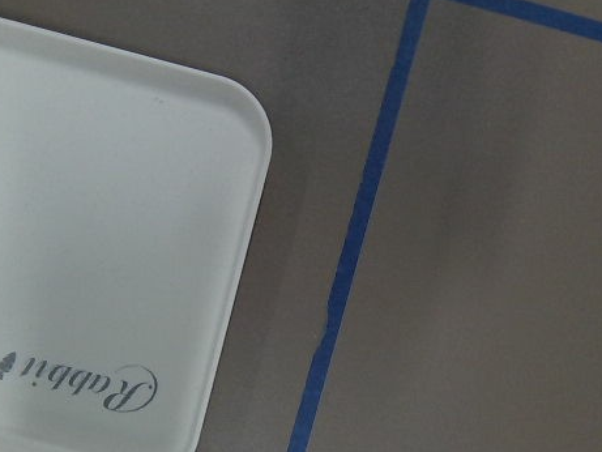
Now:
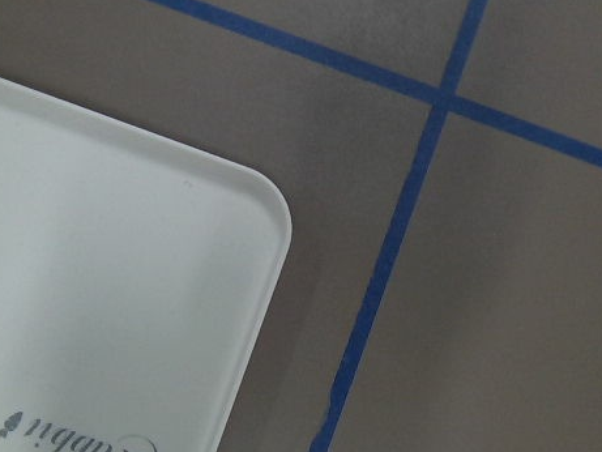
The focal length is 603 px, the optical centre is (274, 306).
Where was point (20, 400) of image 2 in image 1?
[11, 340]
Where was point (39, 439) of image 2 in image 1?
[36, 378]
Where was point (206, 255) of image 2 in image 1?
[186, 174]
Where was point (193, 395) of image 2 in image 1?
[187, 320]
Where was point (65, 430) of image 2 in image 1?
[61, 366]
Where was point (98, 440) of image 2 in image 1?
[96, 374]
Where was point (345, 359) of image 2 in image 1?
[339, 271]
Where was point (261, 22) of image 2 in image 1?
out of view
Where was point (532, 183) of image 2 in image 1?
[524, 65]
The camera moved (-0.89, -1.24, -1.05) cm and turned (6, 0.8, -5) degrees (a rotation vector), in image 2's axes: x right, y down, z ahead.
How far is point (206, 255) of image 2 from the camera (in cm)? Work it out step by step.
Same point in image 1: (186, 174)
Lens distortion: small
Without the rotation = (186, 174) rotated by (-6, -0.8, 5) degrees = (188, 231)
Shift in y = 231 − 255 = -24 px
Pixels from centre = 231 − 306 = -75 px
Depth = (focal length × move down − pixels from centre × move ahead) ÷ shift = (603 × (-1.24) − (-75) × (-1.05)) ÷ (-24) = (-747.72 − 78.75) ÷ (-24) = -826.47 ÷ (-24) = 34.4 cm
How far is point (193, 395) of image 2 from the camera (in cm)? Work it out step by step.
Same point in image 1: (187, 320)
Lens distortion: small
Without the rotation = (187, 320) rotated by (-6, -0.8, 5) degrees = (174, 375)
Shift in y = 375 − 395 = -20 px
Pixels from centre = 375 − 306 = 69 px
Depth = (focal length × move down − pixels from centre × move ahead) ÷ shift = (603 × (-1.24) − 69 × (-1.05)) ÷ (-20) = (-747.72 − (-72.45)) ÷ (-20) = -675.27 ÷ (-20) = 33.8 cm
